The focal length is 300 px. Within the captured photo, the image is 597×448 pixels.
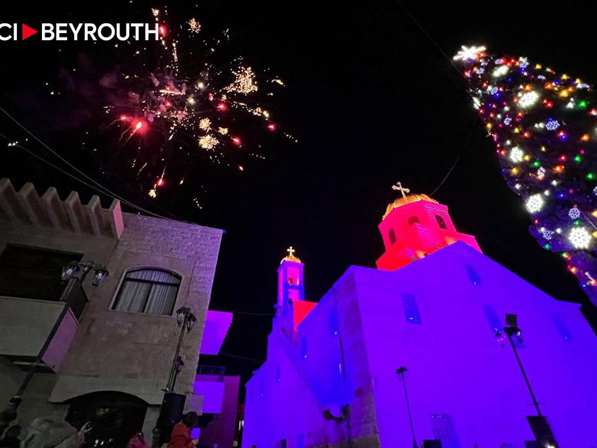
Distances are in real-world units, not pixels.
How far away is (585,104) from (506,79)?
3483 mm

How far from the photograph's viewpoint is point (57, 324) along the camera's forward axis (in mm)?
8456

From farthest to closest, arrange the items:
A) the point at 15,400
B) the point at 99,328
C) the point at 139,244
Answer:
the point at 139,244 → the point at 99,328 → the point at 15,400

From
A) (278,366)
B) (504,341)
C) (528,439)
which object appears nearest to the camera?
(528,439)

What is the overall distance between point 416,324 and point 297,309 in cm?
1581

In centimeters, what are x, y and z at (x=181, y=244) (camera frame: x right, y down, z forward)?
(-514, 89, 1344)

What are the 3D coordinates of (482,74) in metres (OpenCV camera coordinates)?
(8.77, -7.13, 14.22)

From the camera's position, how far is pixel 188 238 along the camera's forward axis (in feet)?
44.9

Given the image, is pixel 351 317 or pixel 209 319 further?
pixel 351 317

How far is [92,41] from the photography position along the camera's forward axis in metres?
10.1

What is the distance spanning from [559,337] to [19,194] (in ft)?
100

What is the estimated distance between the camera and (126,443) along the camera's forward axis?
9.05 m

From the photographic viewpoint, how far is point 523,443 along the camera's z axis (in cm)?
1508

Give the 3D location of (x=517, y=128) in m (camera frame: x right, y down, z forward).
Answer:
(9.45, -4.09, 12.89)

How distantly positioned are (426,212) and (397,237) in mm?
3616

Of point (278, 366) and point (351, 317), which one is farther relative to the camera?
point (278, 366)

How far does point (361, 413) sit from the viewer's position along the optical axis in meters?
15.2

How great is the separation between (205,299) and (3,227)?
7.80m

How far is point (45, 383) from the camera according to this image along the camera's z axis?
927cm

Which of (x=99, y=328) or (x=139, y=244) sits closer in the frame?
(x=99, y=328)

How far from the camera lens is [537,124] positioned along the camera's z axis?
1202 cm

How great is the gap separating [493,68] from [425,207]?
16.9 metres

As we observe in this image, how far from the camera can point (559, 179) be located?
461 inches
